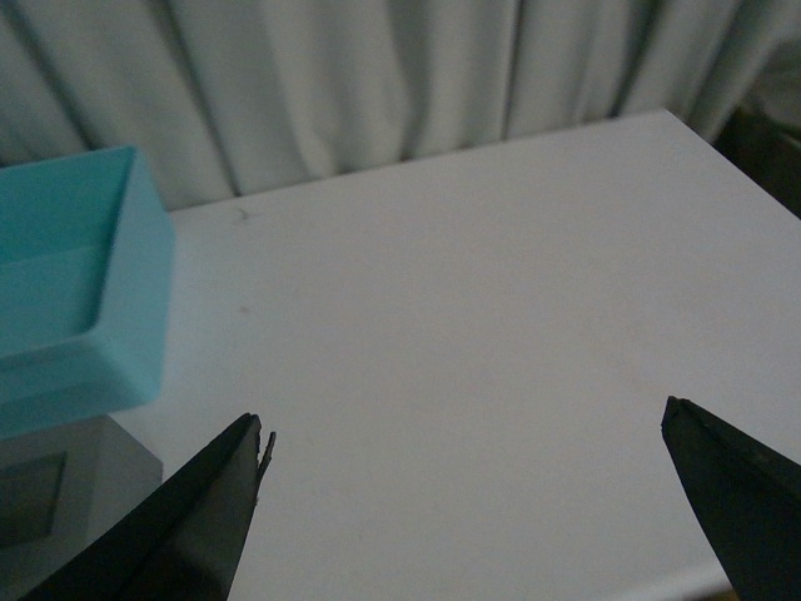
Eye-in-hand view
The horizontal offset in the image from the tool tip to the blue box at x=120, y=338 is 20.9 cm to the left.
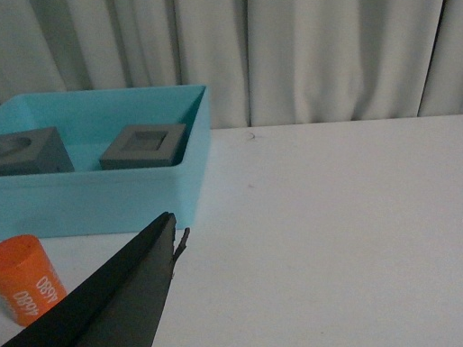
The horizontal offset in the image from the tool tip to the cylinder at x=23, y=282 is 23.9 cm to the left.
